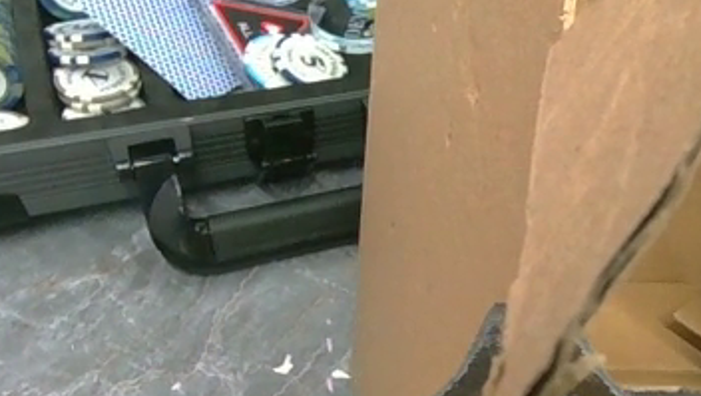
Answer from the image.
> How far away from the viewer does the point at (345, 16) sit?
~491 mm
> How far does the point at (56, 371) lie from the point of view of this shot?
~406 mm
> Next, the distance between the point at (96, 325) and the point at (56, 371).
~27 mm
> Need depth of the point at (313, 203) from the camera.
~442 mm
